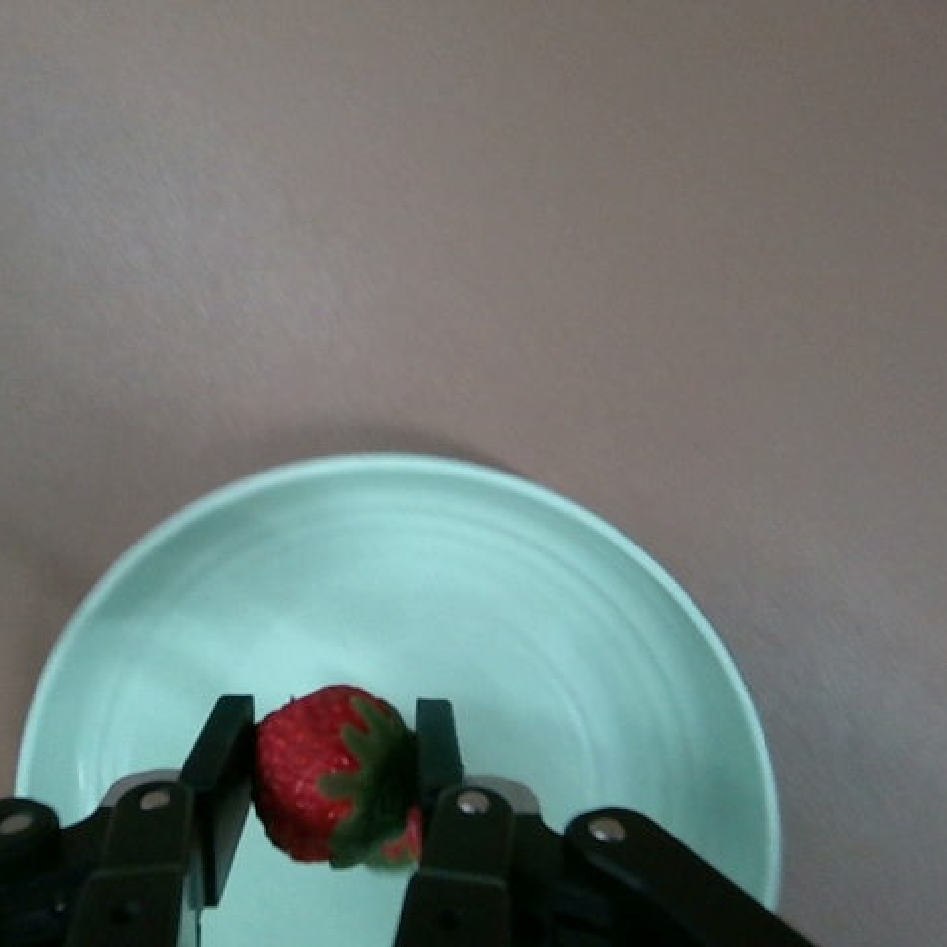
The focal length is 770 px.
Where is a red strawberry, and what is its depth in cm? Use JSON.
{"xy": [314, 770], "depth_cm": 13.7}
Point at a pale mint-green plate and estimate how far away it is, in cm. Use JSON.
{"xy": [393, 571], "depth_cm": 21.3}
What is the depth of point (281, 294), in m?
0.219
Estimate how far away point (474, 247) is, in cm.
21.5
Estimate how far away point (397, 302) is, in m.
0.217
